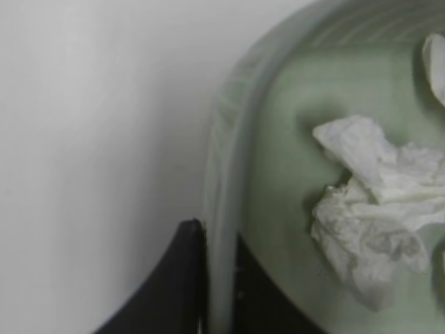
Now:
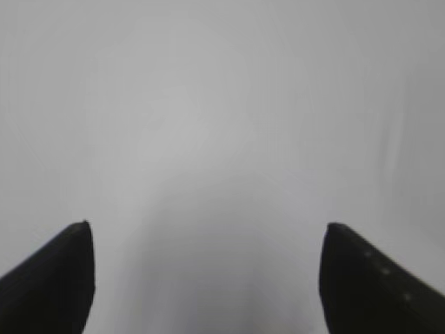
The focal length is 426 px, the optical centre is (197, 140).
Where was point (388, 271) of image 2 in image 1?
on the gripper
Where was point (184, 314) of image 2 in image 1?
out of view
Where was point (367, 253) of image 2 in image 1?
on the gripper
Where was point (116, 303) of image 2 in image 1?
out of view
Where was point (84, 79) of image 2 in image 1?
out of view
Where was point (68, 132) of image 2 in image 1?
out of view
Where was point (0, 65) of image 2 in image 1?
out of view
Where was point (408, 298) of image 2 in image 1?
on the gripper
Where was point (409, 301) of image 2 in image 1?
on the gripper
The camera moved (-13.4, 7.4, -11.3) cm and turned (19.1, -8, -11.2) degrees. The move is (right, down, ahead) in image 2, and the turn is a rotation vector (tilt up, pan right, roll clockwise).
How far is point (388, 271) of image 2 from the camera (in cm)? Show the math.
Match in image 1: it moves with the camera, so can't triangulate
Depth ≈ 9.0 cm
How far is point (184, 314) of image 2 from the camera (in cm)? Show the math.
Match in image 1: out of view, so can't triangulate
Depth ≈ 27.9 cm
